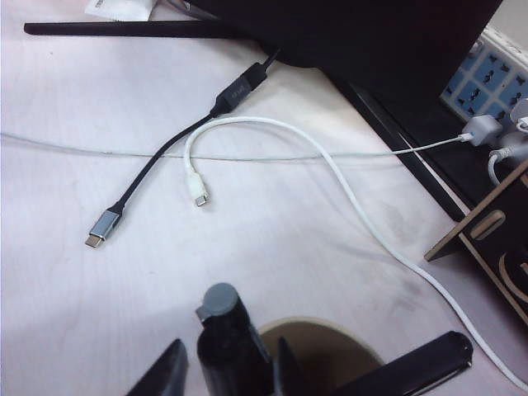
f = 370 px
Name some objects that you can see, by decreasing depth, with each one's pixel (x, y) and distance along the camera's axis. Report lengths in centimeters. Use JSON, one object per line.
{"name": "blue white power strip", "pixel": [492, 78], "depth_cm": 43.5}
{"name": "white power adapter", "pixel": [483, 129], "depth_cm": 42.4}
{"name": "thin white cable", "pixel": [492, 159], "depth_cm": 40.1}
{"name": "black USB-C adapter cable", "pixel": [227, 101], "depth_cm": 37.0}
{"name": "black monitor", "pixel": [406, 52], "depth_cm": 33.7}
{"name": "wooden organizer box", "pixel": [498, 225], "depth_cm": 25.4}
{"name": "brown cup", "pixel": [329, 356], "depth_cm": 16.8}

